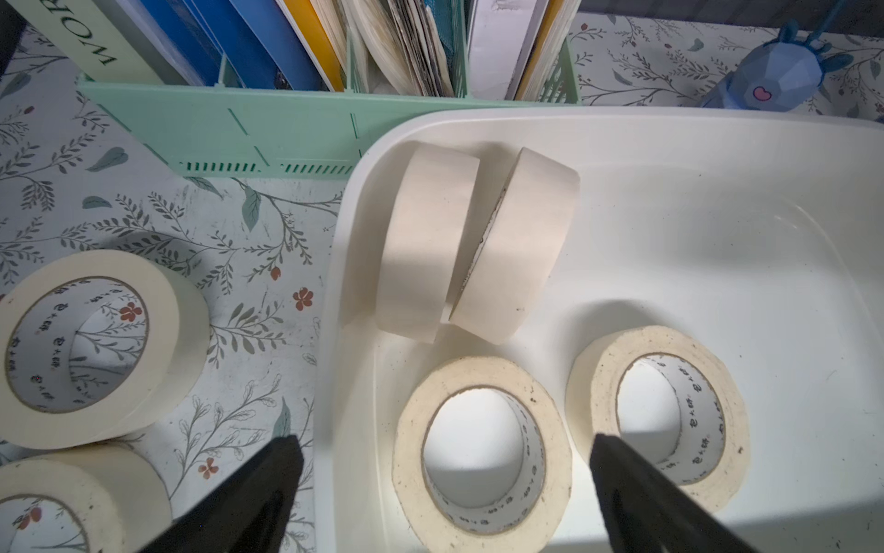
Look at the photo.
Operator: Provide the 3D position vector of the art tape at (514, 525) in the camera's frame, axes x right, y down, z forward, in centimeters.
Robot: 4.5, 14.4, 19.1
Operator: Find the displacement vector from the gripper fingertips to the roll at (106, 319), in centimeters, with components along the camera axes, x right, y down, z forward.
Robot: -25.5, -1.9, 13.9
